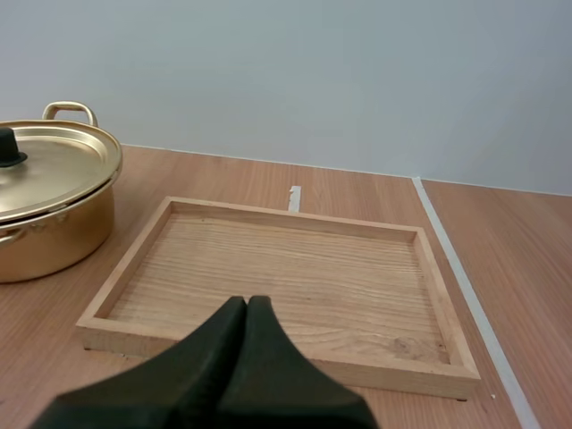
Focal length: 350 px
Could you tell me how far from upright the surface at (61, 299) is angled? 90°
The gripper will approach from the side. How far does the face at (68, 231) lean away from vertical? 12°
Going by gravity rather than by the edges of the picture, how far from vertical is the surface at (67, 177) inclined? 80°
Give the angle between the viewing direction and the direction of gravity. 55°
